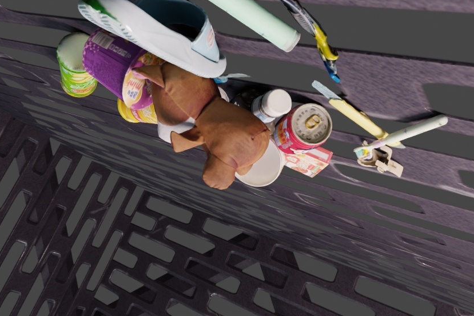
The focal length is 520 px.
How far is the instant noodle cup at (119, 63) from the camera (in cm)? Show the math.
Endpoints: (83, 49), (150, 86)
True size ≈ 11.2 cm
Size in the image = √((150 - 83)² + (86 - 49)²) = 77 px
Depth = focal length × true size / size in the image = 520 × 11.2 / 77 = 75.6 cm
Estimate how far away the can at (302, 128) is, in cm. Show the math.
Endpoints: (274, 128), (332, 128)
True size ≈ 8.5 cm
Size in the image = 332 - 274 = 58 px
Depth = focal length × true size / size in the image = 520 × 8.5 / 58 = 76.2 cm
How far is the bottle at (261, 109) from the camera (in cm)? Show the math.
Endpoints: (232, 99), (273, 131)
True size ≈ 7.7 cm
Size in the image = √((273 - 232)² + (131 - 99)²) = 52 px
Depth = focal length × true size / size in the image = 520 × 7.7 / 52 = 77.0 cm
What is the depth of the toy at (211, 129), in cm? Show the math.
Endpoints: (143, 66), (245, 173)
True size ≈ 20.1 cm
Size in the image = √((245 - 143)² + (173 - 66)²) = 148 px
Depth = focal length × true size / size in the image = 520 × 20.1 / 148 = 70.6 cm
